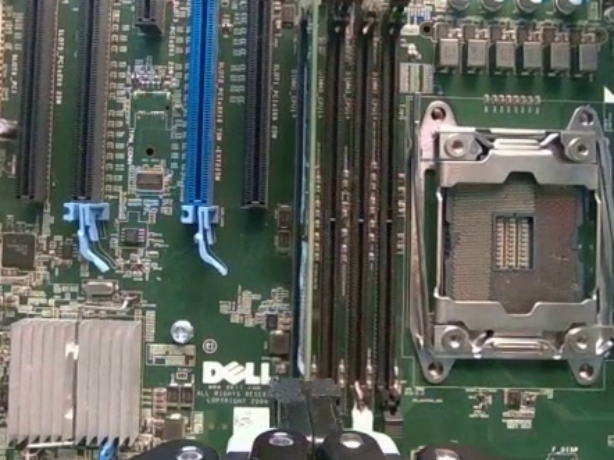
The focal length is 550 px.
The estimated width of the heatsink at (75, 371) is 45 millimeters.
